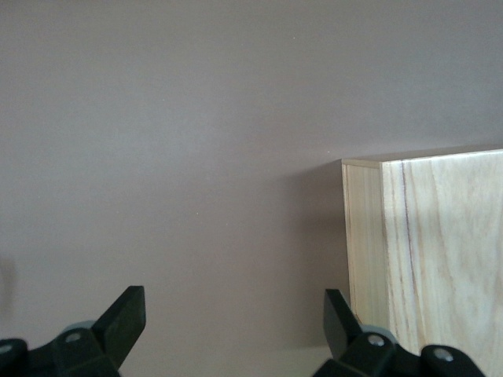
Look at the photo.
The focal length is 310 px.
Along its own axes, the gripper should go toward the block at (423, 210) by 24.7 cm to the right and 1.4 cm up.
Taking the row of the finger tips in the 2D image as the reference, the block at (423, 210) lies above it.
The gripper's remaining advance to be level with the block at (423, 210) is 26.2 cm.
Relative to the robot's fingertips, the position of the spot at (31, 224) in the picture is higher.
